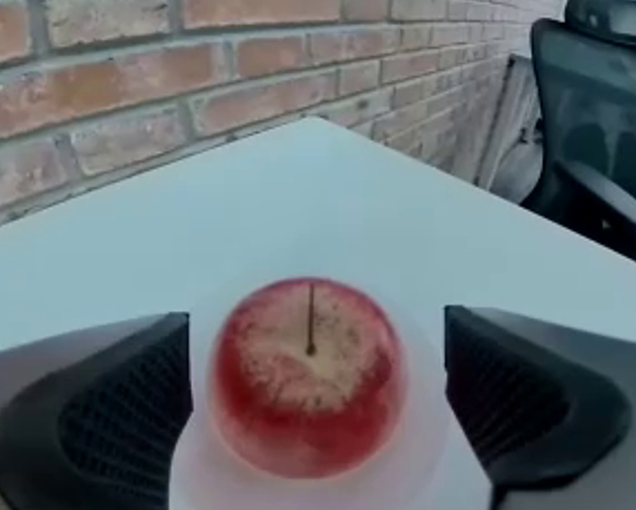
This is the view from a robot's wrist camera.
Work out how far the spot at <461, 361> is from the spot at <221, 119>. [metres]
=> 0.342
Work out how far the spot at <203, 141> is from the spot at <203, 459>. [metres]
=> 0.295
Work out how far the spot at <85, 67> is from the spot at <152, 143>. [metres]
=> 0.098
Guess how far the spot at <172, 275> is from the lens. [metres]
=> 0.235
